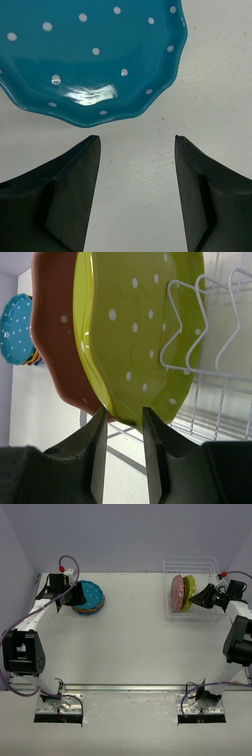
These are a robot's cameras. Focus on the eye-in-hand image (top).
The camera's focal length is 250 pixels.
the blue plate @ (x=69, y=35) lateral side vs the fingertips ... left
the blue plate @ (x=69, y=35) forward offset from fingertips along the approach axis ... 10.6 cm
